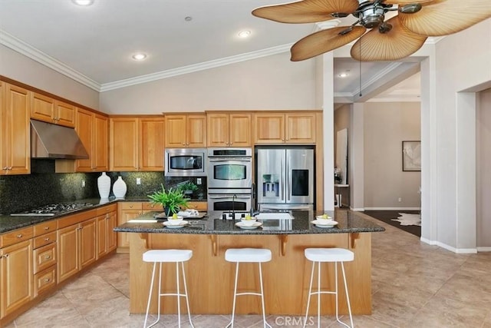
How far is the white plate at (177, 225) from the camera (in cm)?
260.9
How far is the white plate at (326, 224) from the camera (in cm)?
258.5
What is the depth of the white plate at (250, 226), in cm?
251.0
